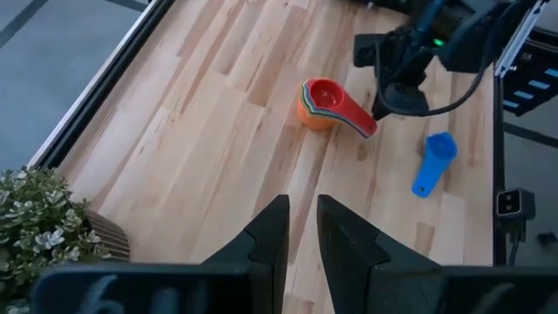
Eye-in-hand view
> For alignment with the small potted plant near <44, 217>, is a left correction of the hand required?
yep
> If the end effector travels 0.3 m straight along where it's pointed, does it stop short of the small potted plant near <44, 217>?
nope
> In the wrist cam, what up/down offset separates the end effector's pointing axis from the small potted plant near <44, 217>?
down by 0.079 m
